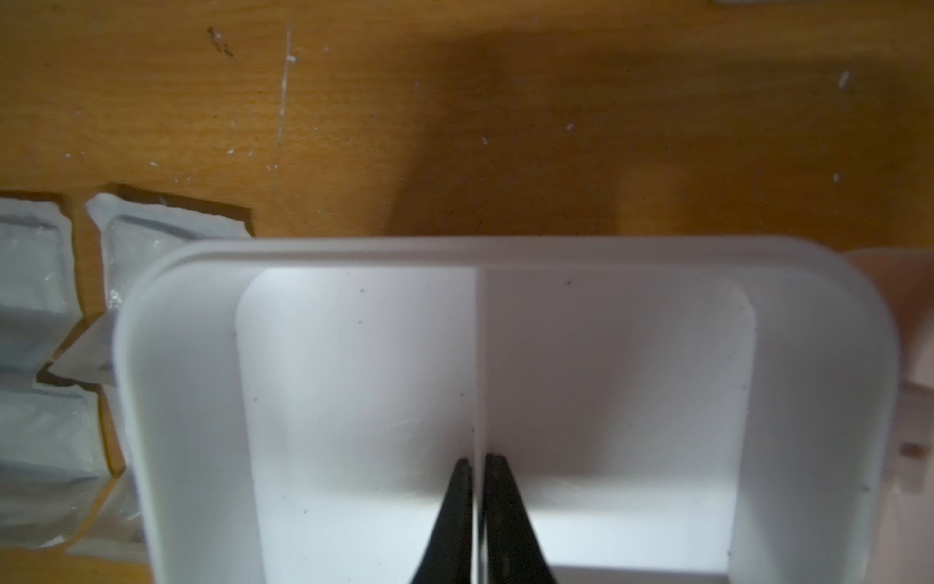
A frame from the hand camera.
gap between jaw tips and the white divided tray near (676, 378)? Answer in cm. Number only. 6.2
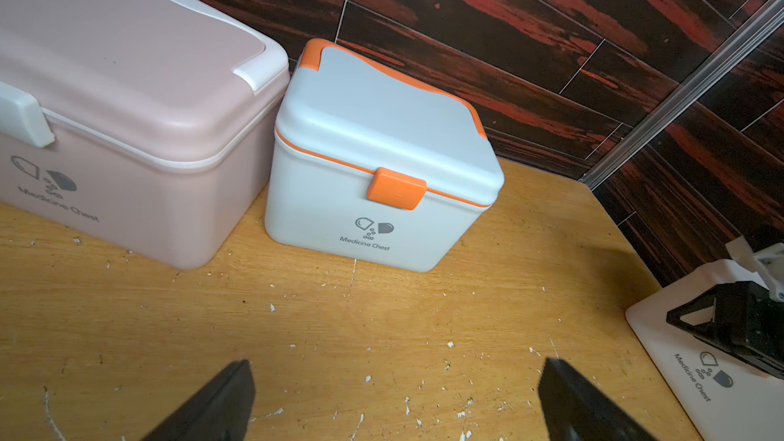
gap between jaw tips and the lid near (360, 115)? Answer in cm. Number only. 19.8
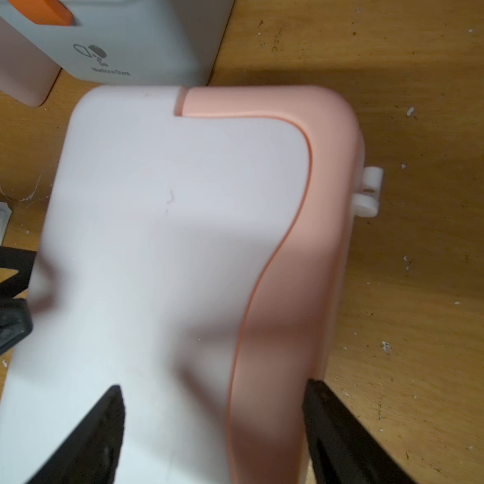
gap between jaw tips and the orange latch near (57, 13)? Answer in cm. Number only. 28.6
